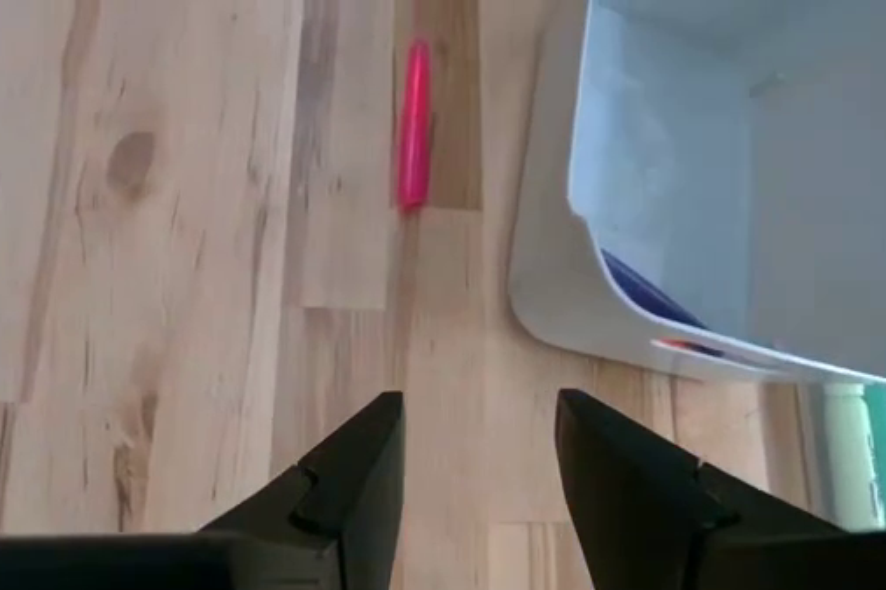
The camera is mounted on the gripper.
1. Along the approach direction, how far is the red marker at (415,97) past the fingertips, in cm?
19.1
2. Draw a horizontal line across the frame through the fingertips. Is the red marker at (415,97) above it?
yes
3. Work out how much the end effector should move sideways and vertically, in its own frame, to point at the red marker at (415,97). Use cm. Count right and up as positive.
(-1.9, 5.9)
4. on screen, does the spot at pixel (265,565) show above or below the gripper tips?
below
